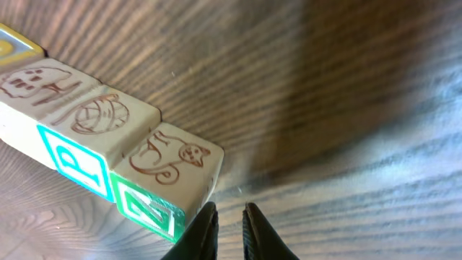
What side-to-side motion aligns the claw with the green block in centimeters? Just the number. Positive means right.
-3.0
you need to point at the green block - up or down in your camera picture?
up
